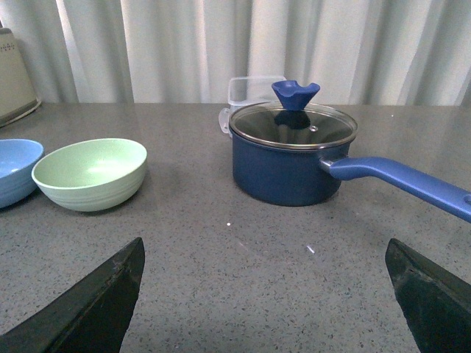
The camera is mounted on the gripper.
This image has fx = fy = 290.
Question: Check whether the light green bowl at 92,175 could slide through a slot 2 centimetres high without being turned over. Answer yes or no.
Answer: no

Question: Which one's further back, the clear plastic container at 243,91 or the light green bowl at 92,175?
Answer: The clear plastic container is further away.

